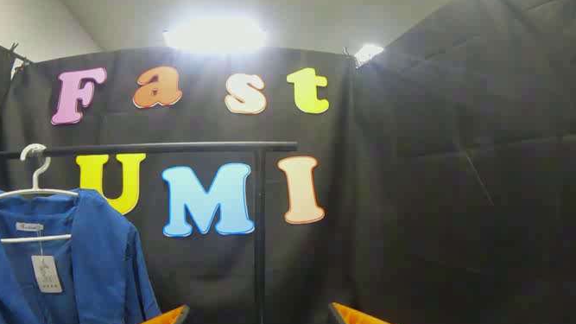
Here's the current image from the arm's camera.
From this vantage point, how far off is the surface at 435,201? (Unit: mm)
718 mm.
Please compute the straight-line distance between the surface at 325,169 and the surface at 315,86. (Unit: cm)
45.6 cm.
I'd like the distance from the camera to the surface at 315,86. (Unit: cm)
125.3 cm.
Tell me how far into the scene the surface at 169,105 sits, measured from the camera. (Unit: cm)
109.3 cm.
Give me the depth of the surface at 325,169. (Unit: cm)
112.4 cm.
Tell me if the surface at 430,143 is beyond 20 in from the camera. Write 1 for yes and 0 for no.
1
